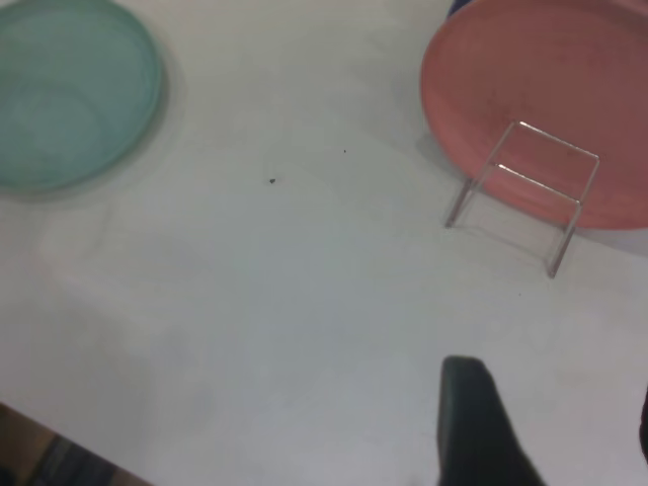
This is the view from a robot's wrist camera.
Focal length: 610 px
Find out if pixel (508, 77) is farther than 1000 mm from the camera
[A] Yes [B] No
[B] No
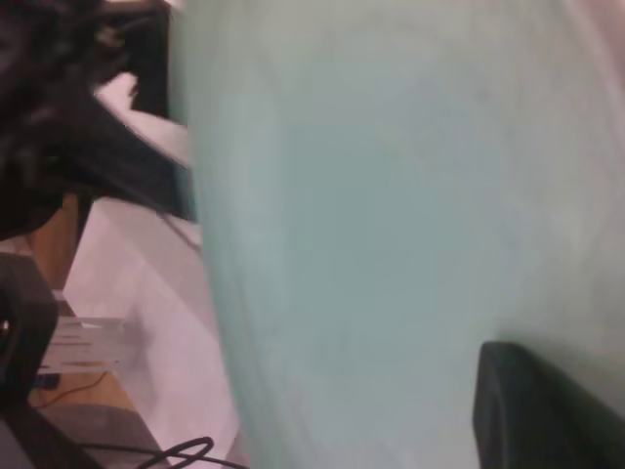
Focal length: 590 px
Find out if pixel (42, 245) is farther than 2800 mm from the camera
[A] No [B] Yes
[A] No
